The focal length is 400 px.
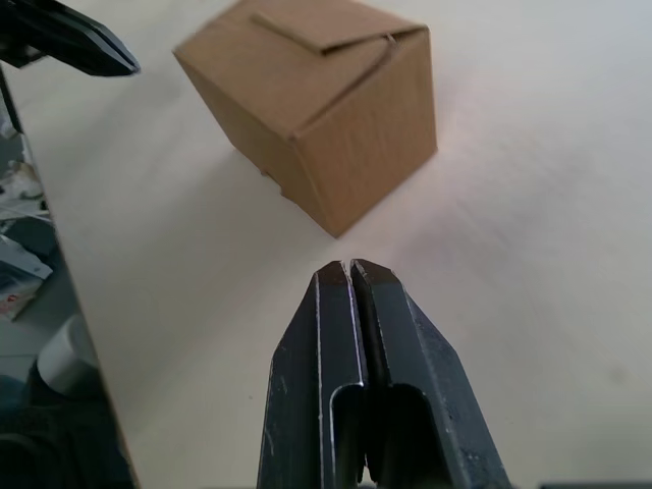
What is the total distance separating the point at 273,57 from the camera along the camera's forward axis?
0.160 metres

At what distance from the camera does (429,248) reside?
0.166m

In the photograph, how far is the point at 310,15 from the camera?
0.165 m

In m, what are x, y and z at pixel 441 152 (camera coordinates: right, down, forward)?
(0.055, -0.042, 0.186)

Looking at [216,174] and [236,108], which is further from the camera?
[216,174]

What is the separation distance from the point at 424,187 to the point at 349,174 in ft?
0.136

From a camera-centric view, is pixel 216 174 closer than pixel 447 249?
No

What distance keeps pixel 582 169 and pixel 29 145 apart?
1.306 feet

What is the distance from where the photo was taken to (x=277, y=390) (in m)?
0.061

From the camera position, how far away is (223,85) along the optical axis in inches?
6.38

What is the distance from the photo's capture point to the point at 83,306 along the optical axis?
221 mm

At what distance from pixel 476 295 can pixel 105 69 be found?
239mm

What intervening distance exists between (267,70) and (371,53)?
4.3 cm

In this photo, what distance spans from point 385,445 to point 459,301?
98 mm

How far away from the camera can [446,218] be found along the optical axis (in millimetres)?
170

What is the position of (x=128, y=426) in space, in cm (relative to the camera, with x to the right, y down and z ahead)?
(-8.7, 8.2, 17.5)

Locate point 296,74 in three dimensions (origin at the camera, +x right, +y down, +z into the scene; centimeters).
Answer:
(-1.1, -6.3, 14.8)

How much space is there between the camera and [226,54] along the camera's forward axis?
175 mm

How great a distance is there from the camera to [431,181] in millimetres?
181

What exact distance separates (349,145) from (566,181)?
0.291ft
